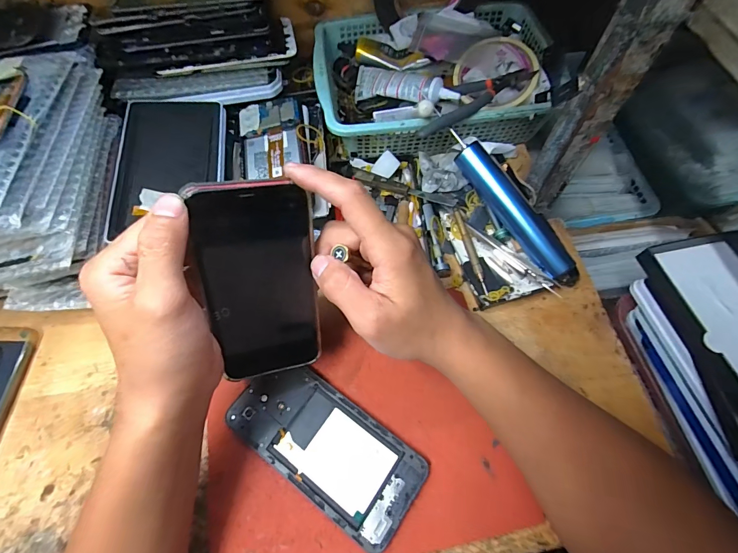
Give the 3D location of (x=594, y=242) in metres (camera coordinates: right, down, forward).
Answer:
(0.297, -0.045, 0.479)

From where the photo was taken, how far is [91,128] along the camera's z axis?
33.3 cm

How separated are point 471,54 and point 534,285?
0.916 ft

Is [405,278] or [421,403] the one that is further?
[421,403]

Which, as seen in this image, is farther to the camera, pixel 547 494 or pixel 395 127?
pixel 395 127

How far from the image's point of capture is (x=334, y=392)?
317 millimetres

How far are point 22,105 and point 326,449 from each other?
15.75 inches

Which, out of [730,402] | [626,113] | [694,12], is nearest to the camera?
[694,12]

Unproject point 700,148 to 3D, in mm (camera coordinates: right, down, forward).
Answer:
(486, -187, 531)

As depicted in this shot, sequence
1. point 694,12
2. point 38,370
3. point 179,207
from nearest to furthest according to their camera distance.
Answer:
point 179,207 < point 694,12 < point 38,370

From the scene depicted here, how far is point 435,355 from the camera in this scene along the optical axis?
0.241 metres

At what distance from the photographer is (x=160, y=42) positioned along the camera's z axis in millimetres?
367

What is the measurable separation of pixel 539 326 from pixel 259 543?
301 mm

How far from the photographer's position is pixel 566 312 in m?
0.352

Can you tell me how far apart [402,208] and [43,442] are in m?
0.396

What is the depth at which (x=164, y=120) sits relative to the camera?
0.392 meters

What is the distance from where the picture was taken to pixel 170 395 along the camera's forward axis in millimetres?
200

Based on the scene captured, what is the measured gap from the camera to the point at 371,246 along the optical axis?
221 millimetres

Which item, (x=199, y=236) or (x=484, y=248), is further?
(x=484, y=248)

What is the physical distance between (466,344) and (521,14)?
0.430m

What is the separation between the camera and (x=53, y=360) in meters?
0.351

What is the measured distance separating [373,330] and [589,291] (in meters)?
0.258

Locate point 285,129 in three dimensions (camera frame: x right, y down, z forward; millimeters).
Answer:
(-92, -163, 401)
